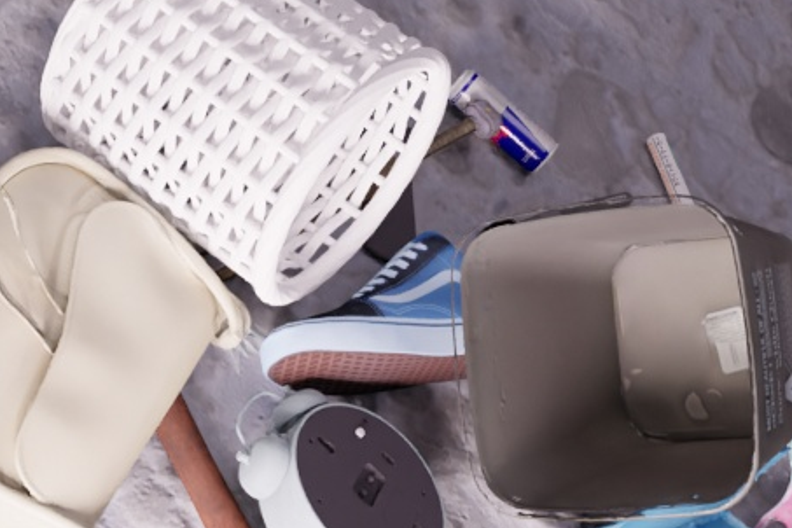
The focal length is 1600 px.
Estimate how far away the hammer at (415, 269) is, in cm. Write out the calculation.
Opposite edges: (473, 123), (263, 376)
True size across the view ~ 23.5 cm
Size in the image = sqrt((473 - 263)**2 + (376 - 123)**2) = 329 px
Depth = focal length * true size / size in the image = 1600 * 23.5 / 329 = 114.3 cm
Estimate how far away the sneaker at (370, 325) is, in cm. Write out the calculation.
Opposite edges: (259, 346), (464, 346)
True size across the view ~ 14.0 cm
Size in the image = 464 - 259 = 205 px
Depth = focal length * true size / size in the image = 1600 * 14.0 / 205 = 109.3 cm
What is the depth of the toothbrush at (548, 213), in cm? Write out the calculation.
Opposite edges: (483, 226), (637, 196)
True size across the view ~ 12.3 cm
Size in the image = sqrt((637 - 483)**2 + (226 - 196)**2) = 157 px
Depth = focal length * true size / size in the image = 1600 * 12.3 / 157 = 125.4 cm
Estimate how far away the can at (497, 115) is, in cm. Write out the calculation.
Opposite edges: (454, 80), (547, 163)
True size across the view ~ 9.8 cm
Size in the image = sqrt((547 - 454)**2 + (163 - 80)**2) = 125 px
Depth = focal length * true size / size in the image = 1600 * 9.8 / 125 = 125.4 cm
